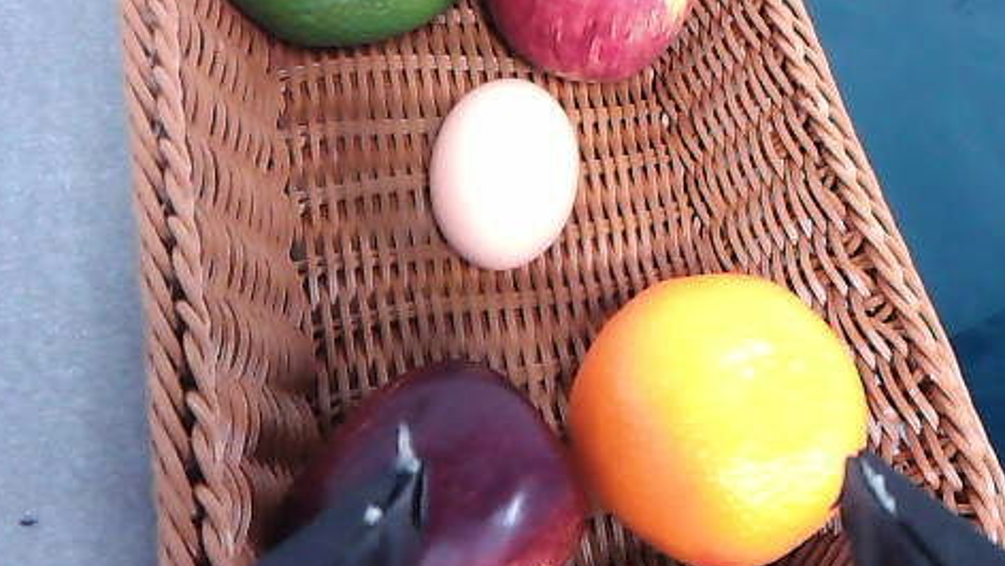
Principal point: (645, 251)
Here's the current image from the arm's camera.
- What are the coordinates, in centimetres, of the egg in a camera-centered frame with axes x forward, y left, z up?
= (27.3, 3.9, 2.8)
